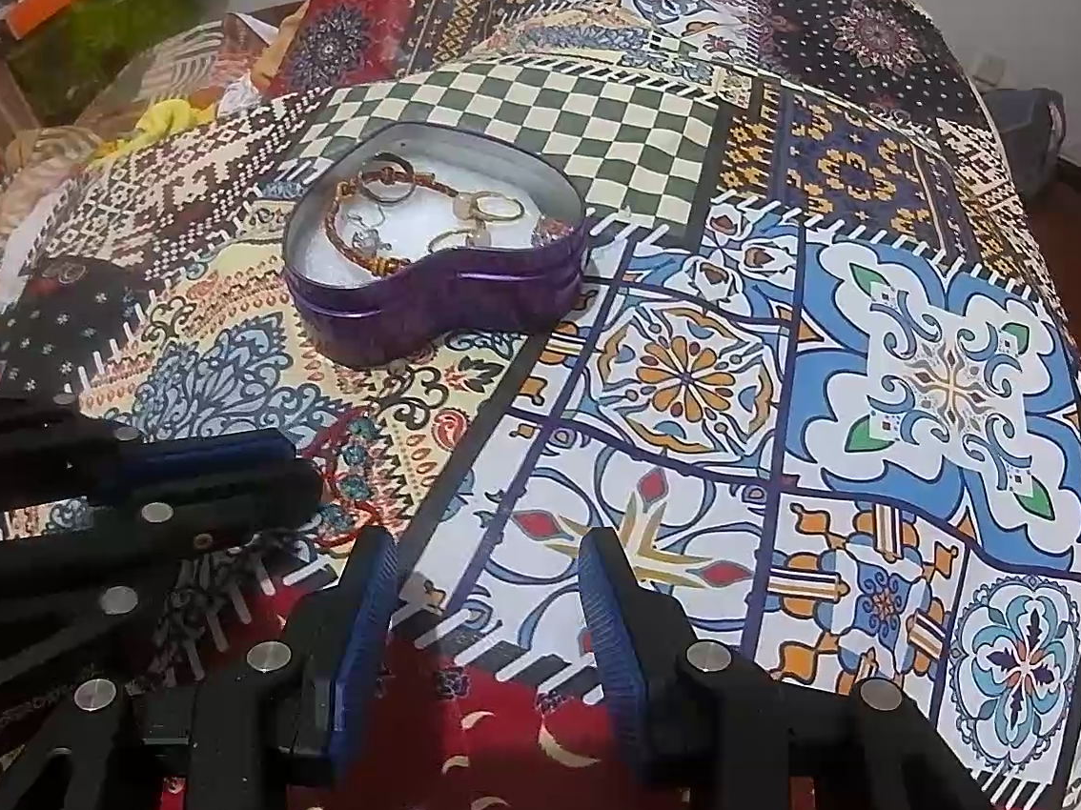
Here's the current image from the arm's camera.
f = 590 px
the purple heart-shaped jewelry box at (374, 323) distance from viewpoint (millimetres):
175
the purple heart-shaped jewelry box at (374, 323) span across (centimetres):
9.9
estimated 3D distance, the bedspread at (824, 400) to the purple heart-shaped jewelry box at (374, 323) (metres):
0.144
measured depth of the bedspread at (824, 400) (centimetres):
16.5
